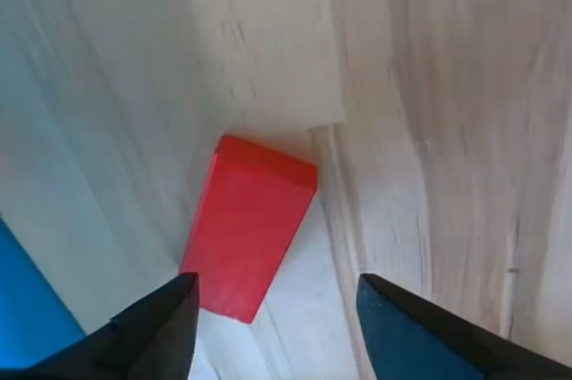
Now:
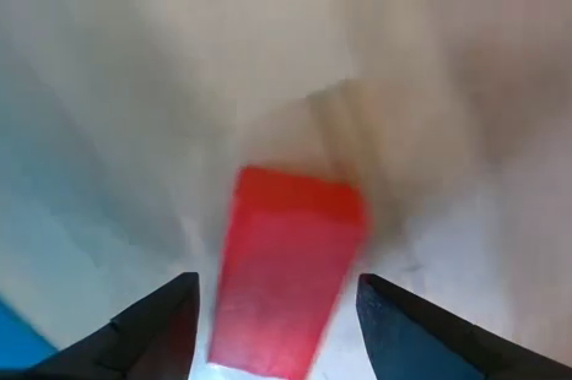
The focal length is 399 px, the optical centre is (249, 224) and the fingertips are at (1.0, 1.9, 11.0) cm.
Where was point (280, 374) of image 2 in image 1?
[232, 314]
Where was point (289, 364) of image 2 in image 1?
[240, 306]
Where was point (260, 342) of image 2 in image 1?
[218, 284]
